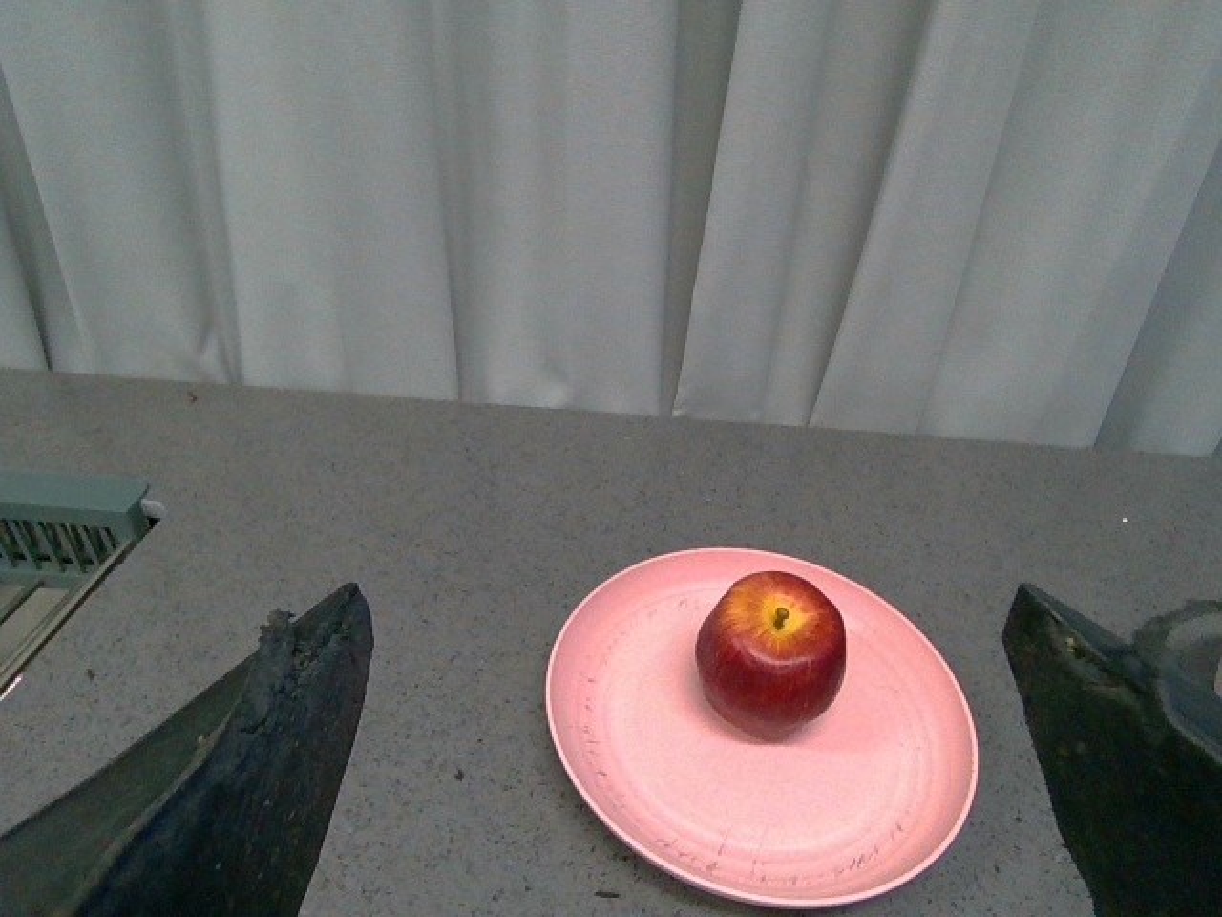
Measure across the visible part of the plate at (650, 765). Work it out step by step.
Physical span ≈ 22.4 cm
Endpoints: (556, 640), (966, 816)
Span in the image = √((966 - 556)² + (816 - 640)²) = 446 px
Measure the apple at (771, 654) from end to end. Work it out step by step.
Physical span ≈ 8.3 cm
Endpoints: (716, 710), (828, 598)
Span in the image = √((828 - 716)² + (710 - 598)²) = 158 px
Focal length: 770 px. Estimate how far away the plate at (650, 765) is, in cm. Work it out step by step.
Distance = focal length · physical span / span in the image = 770 · 22.4 / 446 = 38.7 cm
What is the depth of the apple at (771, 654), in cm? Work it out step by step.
Distance = focal length · physical span / span in the image = 770 · 8.3 / 158 = 40.4 cm
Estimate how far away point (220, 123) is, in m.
0.601
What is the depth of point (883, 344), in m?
0.653
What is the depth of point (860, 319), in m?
0.636
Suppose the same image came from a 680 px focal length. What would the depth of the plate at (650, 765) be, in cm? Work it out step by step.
Distance = focal length · physical span / span in the image = 680 · 22.4 / 446 = 34.2 cm
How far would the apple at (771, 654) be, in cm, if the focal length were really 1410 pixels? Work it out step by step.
Distance = focal length · physical span / span in the image = 1410 · 8.3 / 158 = 74.1 cm
